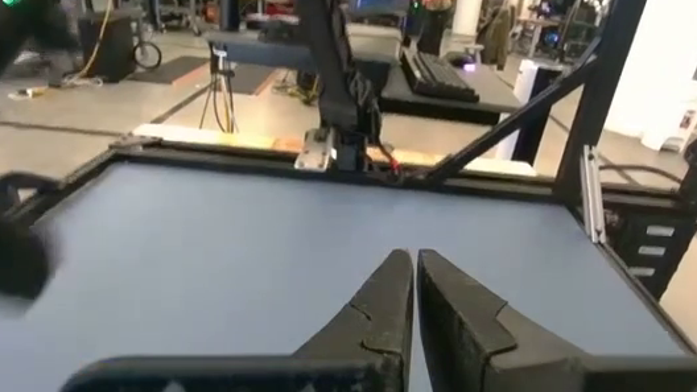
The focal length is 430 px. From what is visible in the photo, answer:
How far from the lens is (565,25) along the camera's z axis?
3.89 meters

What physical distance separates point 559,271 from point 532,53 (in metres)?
4.19

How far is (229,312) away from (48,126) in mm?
3147

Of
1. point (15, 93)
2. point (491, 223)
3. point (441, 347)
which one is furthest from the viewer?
point (15, 93)

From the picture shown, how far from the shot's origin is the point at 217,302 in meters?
0.42

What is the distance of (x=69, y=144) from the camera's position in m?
2.67

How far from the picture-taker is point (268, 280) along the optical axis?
1.493 feet

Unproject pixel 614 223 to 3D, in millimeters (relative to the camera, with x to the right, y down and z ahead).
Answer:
(449, 47, 690)

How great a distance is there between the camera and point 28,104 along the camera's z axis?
321.1 centimetres

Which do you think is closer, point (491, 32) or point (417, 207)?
point (417, 207)

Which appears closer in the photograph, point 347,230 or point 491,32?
point 347,230

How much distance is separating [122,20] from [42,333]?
4.15m

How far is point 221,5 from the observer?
3.369 ft

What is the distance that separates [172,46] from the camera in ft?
15.99

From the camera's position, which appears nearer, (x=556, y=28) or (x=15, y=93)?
(x=15, y=93)

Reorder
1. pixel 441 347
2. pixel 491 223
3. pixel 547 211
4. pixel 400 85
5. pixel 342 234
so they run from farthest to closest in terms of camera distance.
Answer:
pixel 400 85, pixel 547 211, pixel 491 223, pixel 342 234, pixel 441 347

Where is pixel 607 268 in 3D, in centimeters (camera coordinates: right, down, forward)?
(33.2, 9.3, 52.4)

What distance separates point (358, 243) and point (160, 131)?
0.45 meters

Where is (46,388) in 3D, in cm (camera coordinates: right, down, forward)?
(-22.2, 14.2, 32.8)

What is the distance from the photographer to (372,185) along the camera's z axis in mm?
678

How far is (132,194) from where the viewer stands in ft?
1.94

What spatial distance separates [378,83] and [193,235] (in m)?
0.64

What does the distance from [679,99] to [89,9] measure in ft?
15.98
